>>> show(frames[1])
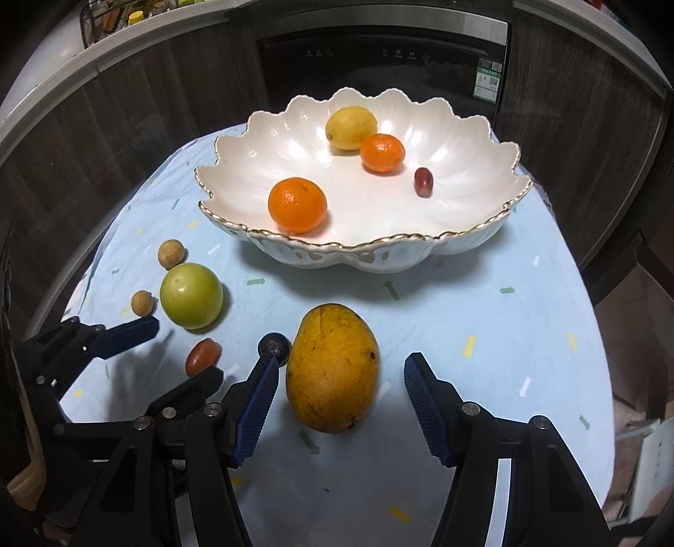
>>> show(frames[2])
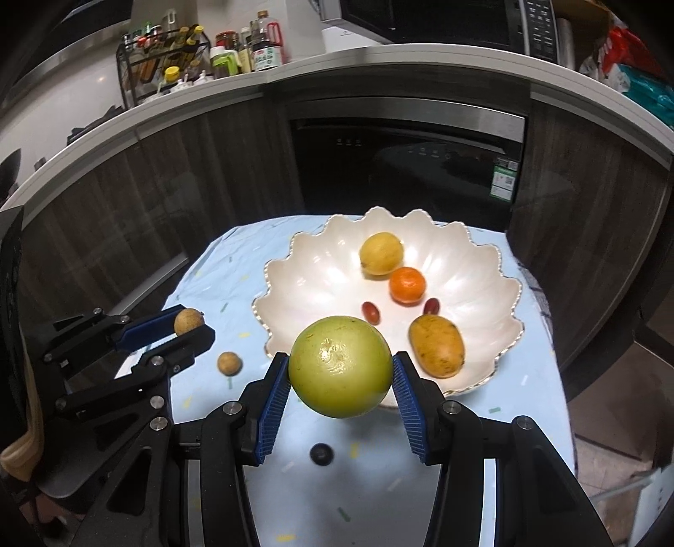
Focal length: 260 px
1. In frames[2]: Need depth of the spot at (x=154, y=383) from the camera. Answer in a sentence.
The spot at (x=154, y=383) sits about 9.3 cm away.
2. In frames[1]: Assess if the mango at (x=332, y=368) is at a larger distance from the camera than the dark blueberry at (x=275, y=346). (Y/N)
N.
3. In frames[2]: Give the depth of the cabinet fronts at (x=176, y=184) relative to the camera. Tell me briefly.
Roughly 47.5 cm.
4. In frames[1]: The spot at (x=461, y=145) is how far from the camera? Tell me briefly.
About 22.1 cm from the camera.
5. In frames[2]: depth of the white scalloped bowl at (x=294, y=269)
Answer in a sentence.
Its depth is about 31.8 cm.
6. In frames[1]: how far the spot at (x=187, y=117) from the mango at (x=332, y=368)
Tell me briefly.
Just about 66.6 cm.
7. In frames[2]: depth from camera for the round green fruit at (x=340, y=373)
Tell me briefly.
About 9.3 cm.
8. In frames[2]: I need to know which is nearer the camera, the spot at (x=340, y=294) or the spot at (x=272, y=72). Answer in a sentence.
That's the spot at (x=340, y=294).
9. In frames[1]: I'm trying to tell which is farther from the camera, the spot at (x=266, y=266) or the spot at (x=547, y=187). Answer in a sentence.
The spot at (x=547, y=187), it's more distant.
